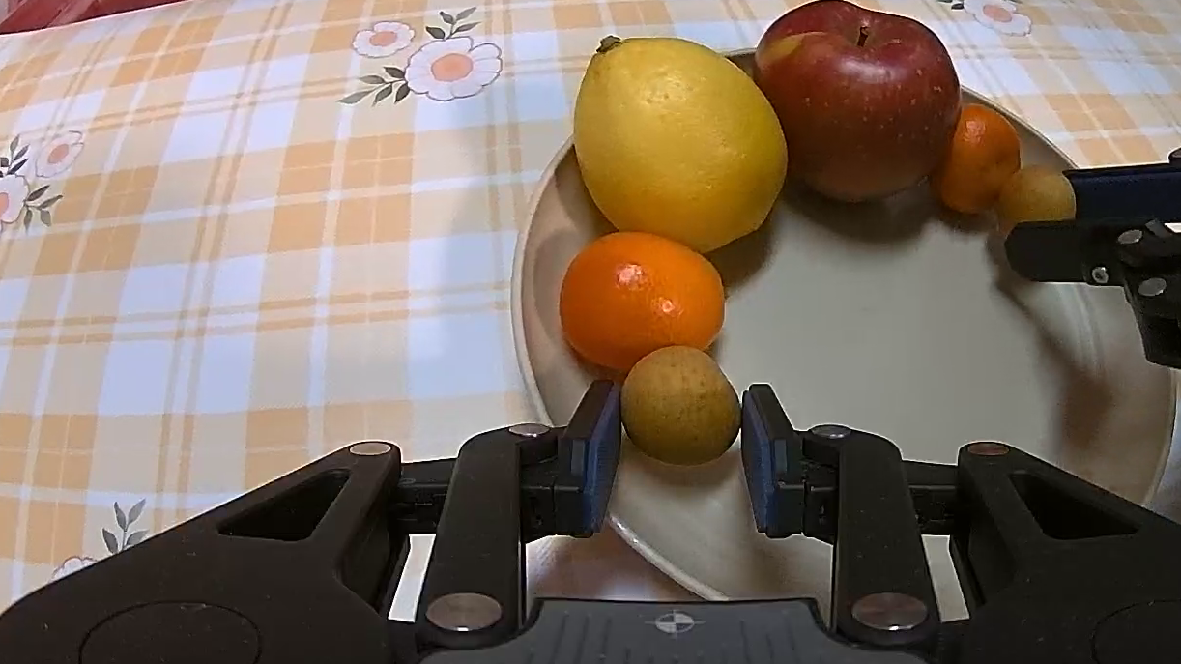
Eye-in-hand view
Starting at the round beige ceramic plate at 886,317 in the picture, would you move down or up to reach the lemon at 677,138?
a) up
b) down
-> a
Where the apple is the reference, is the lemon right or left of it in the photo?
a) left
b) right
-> a
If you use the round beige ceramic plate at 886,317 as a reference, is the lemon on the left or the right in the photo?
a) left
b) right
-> a
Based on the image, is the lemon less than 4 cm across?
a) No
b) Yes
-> a
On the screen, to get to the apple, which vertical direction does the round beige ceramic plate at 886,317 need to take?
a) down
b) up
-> b
